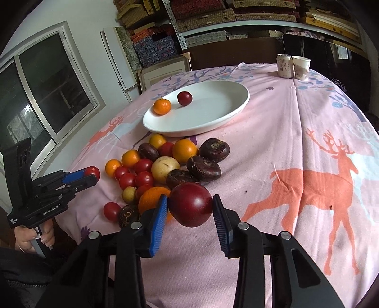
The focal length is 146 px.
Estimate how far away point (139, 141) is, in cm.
33.0
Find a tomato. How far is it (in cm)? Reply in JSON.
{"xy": [93, 171], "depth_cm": 19.7}
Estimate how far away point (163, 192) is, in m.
0.156
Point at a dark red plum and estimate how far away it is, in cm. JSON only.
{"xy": [190, 208], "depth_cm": 10.9}
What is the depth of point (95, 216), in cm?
19.2
